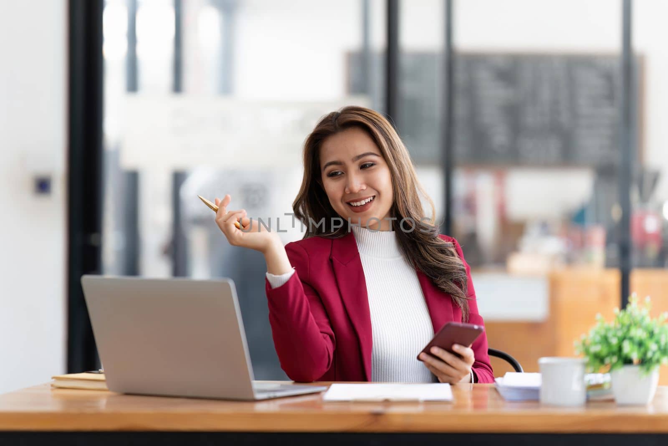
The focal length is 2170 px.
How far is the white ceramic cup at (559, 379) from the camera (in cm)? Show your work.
Opposite edges: (562, 357), (562, 406)
Real span ≈ 9.4 cm
Span in pixels = 406 - 357 = 49 px
Distance from the camera = focal length × real span / span in pixels = 2170 × 9.4 / 49 = 416.3 cm
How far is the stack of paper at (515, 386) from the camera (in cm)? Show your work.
Opposite edges: (495, 386), (541, 386)
Real span ≈ 9.0 cm
Span in pixels = 541 - 495 = 46 px
Distance from the camera = focal length × real span / span in pixels = 2170 × 9.0 / 46 = 424.6 cm
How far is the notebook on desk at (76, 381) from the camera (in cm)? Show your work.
Opposite edges: (51, 381), (106, 381)
Real span ≈ 11.0 cm
Span in pixels = 106 - 51 = 55 px
Distance from the camera = focal length × real span / span in pixels = 2170 × 11.0 / 55 = 434.0 cm
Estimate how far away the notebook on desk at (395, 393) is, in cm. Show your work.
Opposite edges: (323, 394), (452, 394)
Real span ≈ 25.3 cm
Span in pixels = 452 - 323 = 129 px
Distance from the camera = focal length × real span / span in pixels = 2170 × 25.3 / 129 = 425.6 cm
